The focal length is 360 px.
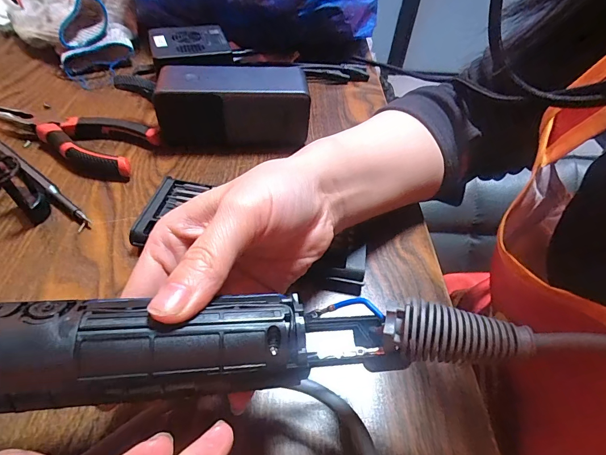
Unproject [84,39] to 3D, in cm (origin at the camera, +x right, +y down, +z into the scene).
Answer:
(-24.6, -21.2, 39.7)

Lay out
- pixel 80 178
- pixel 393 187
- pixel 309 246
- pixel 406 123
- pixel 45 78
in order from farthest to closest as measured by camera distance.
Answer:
pixel 45 78 → pixel 80 178 → pixel 406 123 → pixel 393 187 → pixel 309 246

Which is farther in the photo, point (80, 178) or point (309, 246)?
point (80, 178)

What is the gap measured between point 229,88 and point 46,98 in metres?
0.203

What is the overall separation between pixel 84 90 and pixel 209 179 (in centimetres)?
19.2

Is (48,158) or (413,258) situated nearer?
(413,258)

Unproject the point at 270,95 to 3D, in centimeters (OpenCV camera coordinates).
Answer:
(-2.8, -11.0, 29.9)

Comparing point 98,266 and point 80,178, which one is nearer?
point 98,266

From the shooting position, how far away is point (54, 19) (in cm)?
40.6

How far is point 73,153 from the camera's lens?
28.2 centimetres

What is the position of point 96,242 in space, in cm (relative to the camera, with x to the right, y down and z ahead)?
(-14.2, 1.0, 24.6)

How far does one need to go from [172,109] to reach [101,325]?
0.223 m

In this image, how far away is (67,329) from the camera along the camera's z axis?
0.115m

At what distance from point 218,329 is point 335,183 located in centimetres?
10.1

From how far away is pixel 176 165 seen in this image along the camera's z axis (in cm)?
30.6

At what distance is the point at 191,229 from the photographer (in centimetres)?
16.0

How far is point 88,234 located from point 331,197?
0.176 metres

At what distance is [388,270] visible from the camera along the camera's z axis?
251mm

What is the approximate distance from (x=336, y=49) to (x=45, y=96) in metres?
0.322

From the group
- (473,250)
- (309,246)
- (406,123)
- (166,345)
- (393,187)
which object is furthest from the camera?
(473,250)

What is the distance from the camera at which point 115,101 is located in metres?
0.358

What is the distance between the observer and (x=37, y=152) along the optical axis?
0.302 metres

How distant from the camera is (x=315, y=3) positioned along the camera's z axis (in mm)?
398
